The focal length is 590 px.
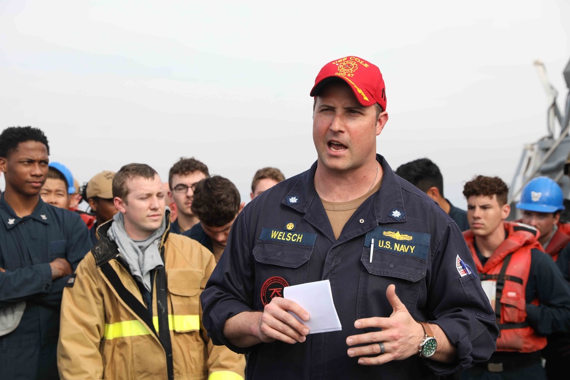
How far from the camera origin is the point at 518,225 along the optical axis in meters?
5.27

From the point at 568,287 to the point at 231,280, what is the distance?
3307mm

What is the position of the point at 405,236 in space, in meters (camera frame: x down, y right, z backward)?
(0.20, 0.53, -2.57)

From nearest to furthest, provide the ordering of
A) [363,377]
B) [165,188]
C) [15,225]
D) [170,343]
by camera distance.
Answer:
[363,377] < [170,343] < [15,225] < [165,188]

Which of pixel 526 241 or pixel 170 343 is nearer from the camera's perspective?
pixel 170 343

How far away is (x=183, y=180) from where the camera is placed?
20.9 feet

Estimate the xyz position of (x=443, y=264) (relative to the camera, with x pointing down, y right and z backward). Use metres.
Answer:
(0.32, 0.69, -2.55)

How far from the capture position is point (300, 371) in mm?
2502

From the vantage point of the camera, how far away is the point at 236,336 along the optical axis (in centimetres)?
259

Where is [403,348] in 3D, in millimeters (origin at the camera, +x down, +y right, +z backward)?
(603, 453, -2230)

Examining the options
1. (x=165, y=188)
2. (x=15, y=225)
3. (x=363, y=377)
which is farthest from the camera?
(x=165, y=188)

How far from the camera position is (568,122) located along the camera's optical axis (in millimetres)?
11391

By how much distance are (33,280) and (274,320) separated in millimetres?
2672

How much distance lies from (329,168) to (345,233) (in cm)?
33

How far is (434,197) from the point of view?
633 centimetres

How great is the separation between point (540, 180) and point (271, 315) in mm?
5569

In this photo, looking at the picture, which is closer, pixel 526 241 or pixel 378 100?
pixel 378 100

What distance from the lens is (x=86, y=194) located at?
670cm

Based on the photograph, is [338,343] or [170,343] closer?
[338,343]

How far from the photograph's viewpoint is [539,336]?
4.92m

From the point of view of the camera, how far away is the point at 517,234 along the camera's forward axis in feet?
16.6

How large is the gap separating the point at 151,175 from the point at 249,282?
6.35 feet

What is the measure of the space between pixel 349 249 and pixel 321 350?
442 mm
